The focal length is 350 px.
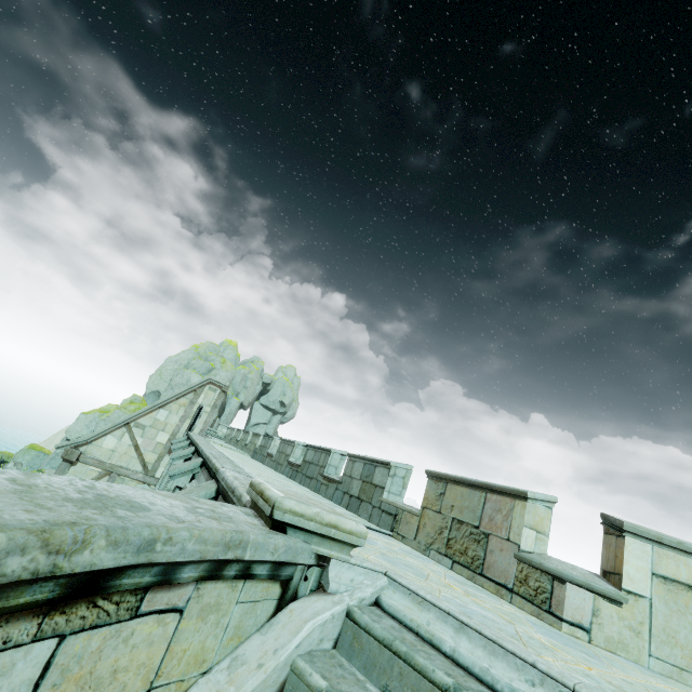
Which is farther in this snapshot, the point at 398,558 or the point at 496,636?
the point at 398,558

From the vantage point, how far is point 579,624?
13.3 feet

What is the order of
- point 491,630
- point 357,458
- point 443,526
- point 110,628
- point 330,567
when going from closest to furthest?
point 110,628
point 491,630
point 330,567
point 443,526
point 357,458

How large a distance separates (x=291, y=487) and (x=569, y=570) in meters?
6.75

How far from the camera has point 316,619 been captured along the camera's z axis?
252 cm

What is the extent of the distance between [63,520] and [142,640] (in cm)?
106

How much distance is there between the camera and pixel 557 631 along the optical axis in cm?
394

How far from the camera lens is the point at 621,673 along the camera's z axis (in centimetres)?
318

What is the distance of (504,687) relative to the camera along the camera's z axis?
6.95 ft

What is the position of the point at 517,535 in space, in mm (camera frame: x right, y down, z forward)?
(2453, 2716, 4953)

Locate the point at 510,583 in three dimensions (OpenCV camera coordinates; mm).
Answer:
(2254, 3245, 4730)

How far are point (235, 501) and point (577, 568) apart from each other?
4547 millimetres

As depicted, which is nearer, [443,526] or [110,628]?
[110,628]

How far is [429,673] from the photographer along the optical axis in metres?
2.17

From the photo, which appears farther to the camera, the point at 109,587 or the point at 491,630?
the point at 491,630

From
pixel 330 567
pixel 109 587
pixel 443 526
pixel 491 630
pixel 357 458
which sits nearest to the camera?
pixel 109 587

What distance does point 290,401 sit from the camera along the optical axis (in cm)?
5438

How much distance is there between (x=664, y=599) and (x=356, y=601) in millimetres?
3995

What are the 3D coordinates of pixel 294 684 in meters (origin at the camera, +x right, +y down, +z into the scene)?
(-0.33, 2.21, 2.26)

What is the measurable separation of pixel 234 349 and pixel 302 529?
45.0m

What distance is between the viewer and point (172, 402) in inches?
765

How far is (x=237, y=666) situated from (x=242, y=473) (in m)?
4.40

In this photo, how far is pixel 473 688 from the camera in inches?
82.7
